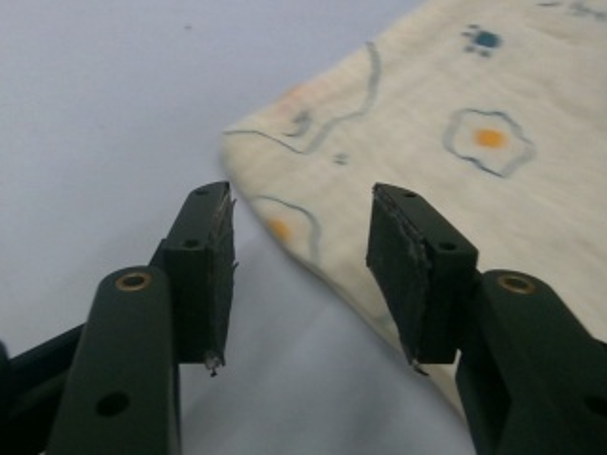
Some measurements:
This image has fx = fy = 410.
**Work out how far the cloth at column 537, row 143 is from the point at column 357, row 418.**
Approximately 11.3cm

**From where this photo was taken, how far away is the point at column 306, row 338?**
Approximately 11.4cm

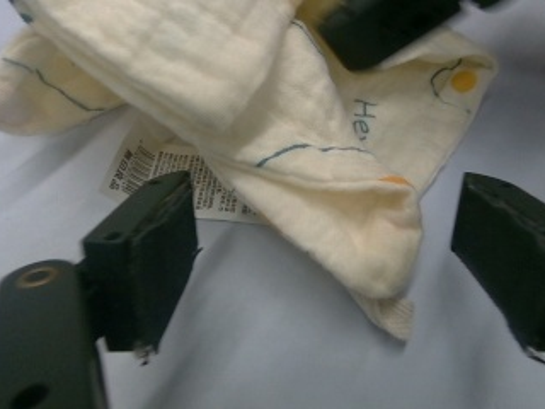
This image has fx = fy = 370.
**Work out how far the folded cloth at column 281, row 128 is from the point at column 213, row 328.**
Approximately 6.1cm

**From where this photo was taken, how far away is the folded cloth at column 281, row 128?**
Approximately 9.8cm

